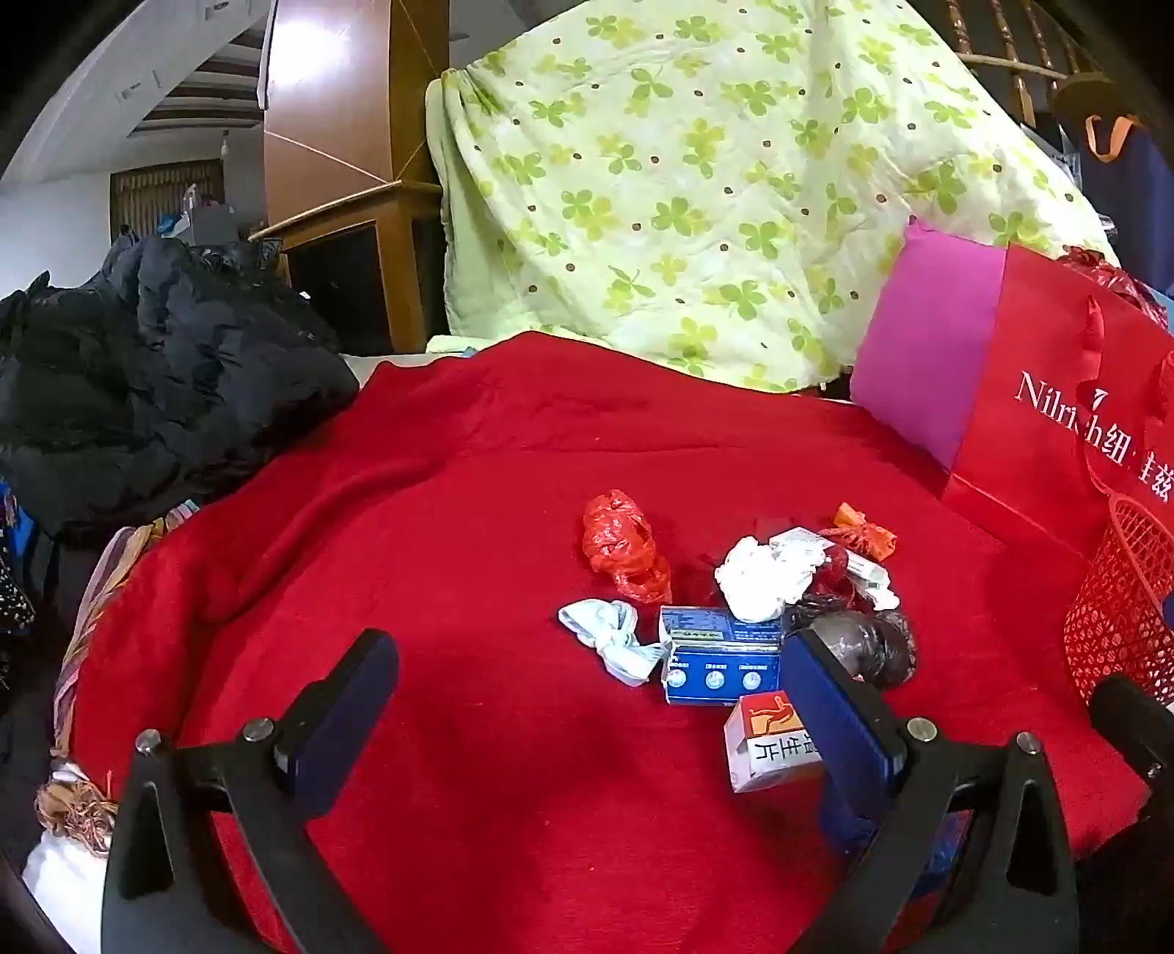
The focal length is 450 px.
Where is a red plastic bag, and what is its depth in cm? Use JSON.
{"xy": [617, 534], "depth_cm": 37.4}
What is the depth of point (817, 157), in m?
0.66
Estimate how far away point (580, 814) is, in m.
0.22
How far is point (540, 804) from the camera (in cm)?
22.2
